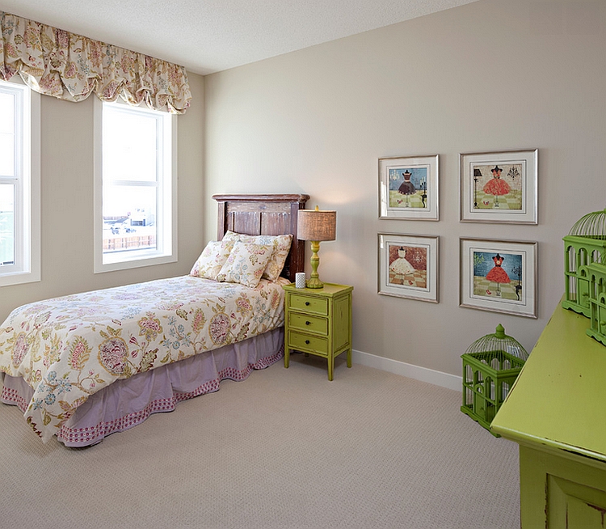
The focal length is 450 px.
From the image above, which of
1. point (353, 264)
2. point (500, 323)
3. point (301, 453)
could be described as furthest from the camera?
point (353, 264)

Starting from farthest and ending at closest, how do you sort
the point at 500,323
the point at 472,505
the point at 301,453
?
1. the point at 500,323
2. the point at 301,453
3. the point at 472,505

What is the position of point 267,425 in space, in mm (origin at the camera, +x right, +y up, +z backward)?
(-217, -989, -2748)

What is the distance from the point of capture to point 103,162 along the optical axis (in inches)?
158

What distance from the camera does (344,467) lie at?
2.30 meters

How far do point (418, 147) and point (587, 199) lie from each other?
1170mm

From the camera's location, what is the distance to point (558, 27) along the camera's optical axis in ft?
8.93

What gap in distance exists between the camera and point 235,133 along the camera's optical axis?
455cm

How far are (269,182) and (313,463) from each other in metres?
2.72

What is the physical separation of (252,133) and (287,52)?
81 cm

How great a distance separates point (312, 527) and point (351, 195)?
2.55 m

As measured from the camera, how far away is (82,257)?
3.89m

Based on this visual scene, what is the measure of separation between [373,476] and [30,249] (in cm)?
306

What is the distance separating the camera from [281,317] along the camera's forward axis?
382 centimetres

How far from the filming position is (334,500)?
2.05 m

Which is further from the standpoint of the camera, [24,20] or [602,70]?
[24,20]

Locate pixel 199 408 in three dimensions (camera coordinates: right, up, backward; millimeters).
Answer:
(-694, -964, -2979)

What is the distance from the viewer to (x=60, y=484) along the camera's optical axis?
215cm

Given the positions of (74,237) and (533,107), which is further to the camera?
(74,237)

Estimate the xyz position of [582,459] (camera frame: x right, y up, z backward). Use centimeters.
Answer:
(48, -34, -77)

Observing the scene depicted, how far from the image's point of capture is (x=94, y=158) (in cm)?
391

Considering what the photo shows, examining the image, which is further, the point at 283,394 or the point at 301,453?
the point at 283,394

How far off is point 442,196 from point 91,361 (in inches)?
100
